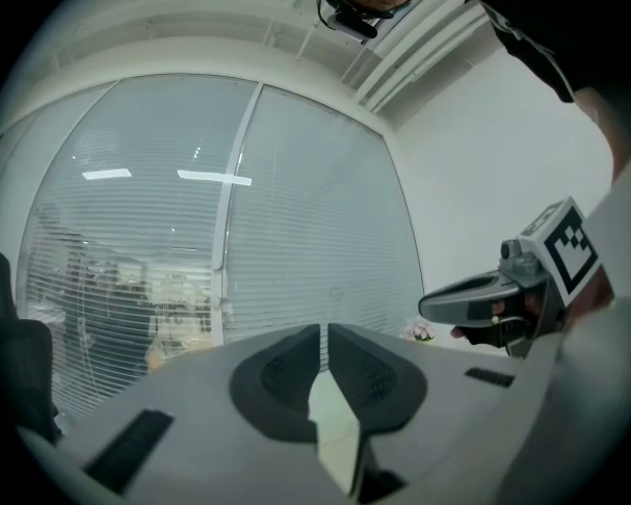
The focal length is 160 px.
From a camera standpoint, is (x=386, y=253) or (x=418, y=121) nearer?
(x=386, y=253)

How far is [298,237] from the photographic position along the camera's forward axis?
0.575 meters

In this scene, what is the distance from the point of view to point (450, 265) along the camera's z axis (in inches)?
30.86

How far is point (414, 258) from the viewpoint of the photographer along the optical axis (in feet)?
2.811

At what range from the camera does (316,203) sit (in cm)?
64.5

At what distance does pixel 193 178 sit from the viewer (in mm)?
449

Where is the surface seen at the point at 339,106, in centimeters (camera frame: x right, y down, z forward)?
(18.2, -118.0, 97.4)

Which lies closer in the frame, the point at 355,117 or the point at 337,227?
the point at 337,227

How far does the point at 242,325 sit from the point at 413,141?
1748 millimetres

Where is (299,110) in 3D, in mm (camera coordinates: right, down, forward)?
(-106, -885, 773)

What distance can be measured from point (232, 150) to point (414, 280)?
1118 mm

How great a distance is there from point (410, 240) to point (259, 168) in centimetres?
91.2

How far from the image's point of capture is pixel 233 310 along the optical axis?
0.428 m

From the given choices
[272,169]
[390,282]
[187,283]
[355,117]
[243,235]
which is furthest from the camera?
[355,117]

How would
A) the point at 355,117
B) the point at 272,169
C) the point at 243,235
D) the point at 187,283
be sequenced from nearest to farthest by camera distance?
the point at 187,283
the point at 243,235
the point at 272,169
the point at 355,117

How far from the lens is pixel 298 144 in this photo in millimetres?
691

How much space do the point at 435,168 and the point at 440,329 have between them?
1.118 metres

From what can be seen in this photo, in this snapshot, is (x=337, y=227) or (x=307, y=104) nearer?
(x=337, y=227)

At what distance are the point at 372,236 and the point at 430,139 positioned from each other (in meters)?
1.091

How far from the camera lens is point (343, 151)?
820 mm

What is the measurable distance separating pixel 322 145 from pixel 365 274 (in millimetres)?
716

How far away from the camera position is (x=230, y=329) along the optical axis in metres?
0.409

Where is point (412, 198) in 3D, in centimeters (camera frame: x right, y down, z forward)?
(71.9, -40.0, 101.6)
